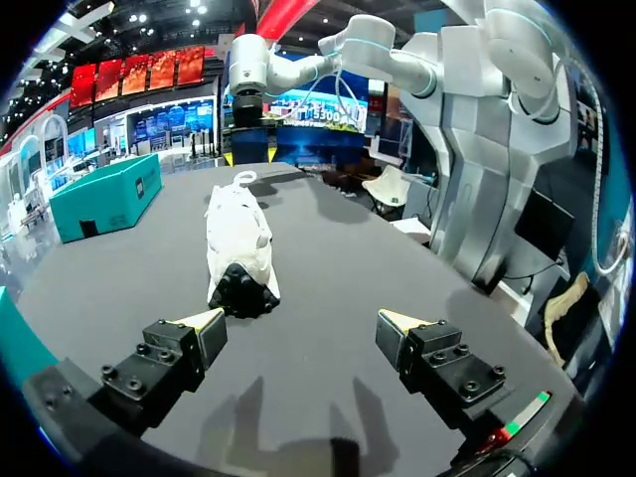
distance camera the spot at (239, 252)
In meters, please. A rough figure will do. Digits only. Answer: 0.19
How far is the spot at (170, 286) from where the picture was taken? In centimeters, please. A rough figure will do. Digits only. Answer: 25
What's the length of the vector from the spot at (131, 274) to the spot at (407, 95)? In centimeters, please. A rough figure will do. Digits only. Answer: 88
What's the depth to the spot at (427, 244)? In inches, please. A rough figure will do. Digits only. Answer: 35
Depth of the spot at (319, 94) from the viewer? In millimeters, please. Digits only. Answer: 2340
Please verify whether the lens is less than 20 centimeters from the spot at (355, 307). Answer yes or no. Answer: no
